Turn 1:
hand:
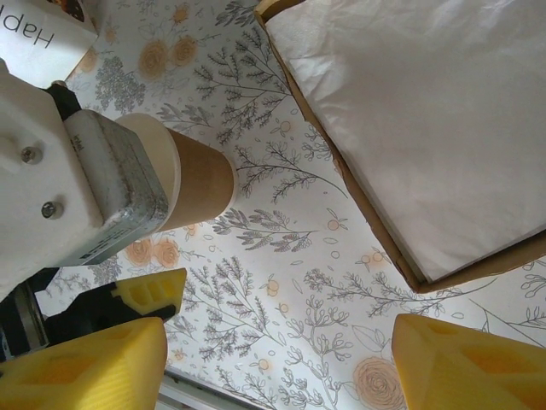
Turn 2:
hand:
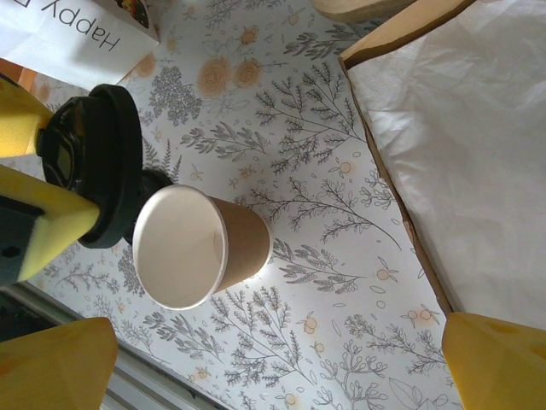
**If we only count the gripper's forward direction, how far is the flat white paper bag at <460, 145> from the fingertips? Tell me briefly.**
Roughly 13.4 centimeters ahead of the tips.

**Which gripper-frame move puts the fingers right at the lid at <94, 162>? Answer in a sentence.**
That's 8.3 centimeters left, 2.6 centimeters up and 7.5 centimeters forward.

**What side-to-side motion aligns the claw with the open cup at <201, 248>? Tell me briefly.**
6.6 centimeters left or so.

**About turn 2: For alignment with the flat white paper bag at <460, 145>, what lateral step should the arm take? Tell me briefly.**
Maybe 11.7 centimeters right.

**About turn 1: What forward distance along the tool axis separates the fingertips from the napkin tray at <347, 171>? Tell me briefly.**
About 12.5 centimeters, forward only.

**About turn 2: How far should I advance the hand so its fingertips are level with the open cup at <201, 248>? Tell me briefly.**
Around 18.5 centimeters forward.

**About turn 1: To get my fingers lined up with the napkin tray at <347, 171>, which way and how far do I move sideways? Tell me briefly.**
For the napkin tray at <347, 171>: 4.4 centimeters right.

